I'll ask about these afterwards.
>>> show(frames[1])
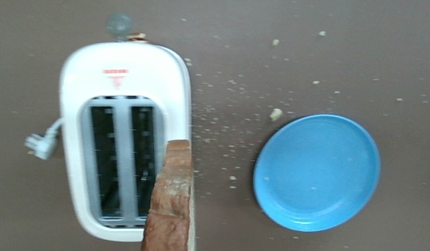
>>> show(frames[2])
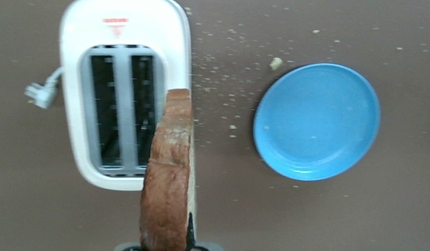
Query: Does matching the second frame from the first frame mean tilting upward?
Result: no
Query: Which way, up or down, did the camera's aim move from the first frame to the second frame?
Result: down
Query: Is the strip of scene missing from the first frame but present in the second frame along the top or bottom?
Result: bottom
